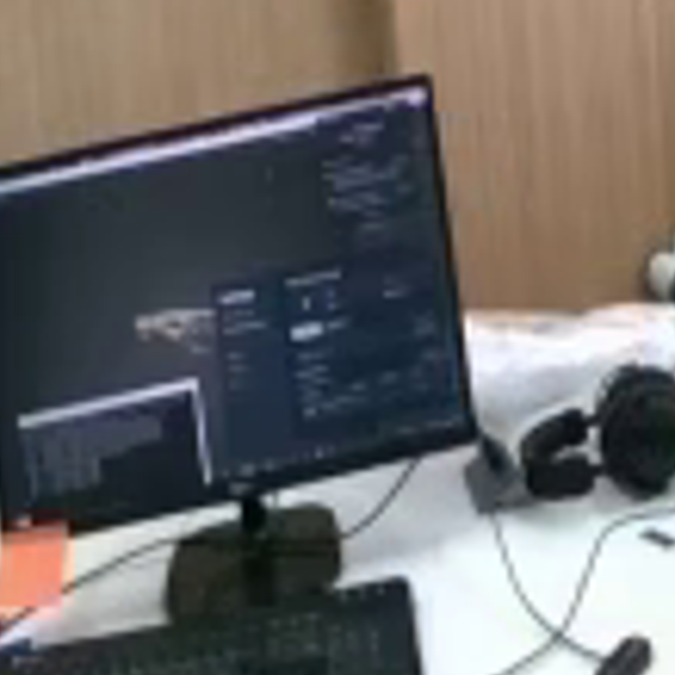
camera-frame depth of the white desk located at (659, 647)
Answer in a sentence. The distance from the camera to the white desk located at (659, 647) is 78.5cm.
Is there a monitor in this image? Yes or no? yes
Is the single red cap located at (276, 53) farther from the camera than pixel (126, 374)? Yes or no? I don't see a single red cap.
